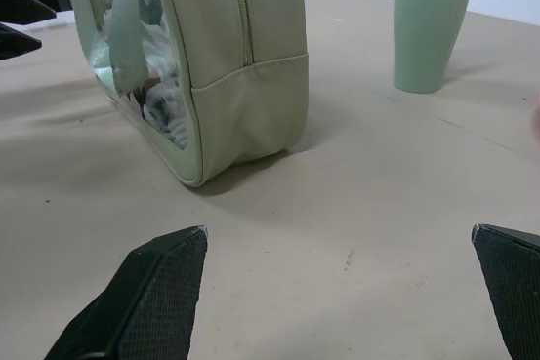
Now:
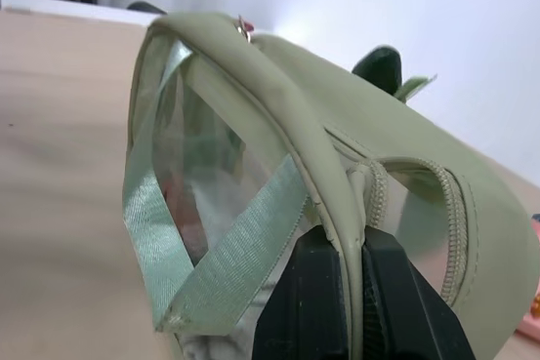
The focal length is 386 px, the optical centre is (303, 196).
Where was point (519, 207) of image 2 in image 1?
moved
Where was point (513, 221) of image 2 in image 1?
moved
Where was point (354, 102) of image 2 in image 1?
out of view
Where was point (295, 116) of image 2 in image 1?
out of view
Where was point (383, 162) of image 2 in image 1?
out of view
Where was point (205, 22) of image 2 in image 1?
out of view
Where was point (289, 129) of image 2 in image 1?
out of view
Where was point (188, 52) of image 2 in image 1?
out of view
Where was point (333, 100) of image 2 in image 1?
out of view
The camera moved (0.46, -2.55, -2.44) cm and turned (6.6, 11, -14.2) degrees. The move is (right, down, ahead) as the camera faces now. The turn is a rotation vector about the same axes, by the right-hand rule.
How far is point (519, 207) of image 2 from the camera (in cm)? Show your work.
Same point in image 1: it moved, so can't triangulate
Estimated depth ≈ 10.6 cm
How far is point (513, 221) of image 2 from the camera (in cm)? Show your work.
Same point in image 1: it moved, so can't triangulate
Estimated depth ≈ 10.3 cm
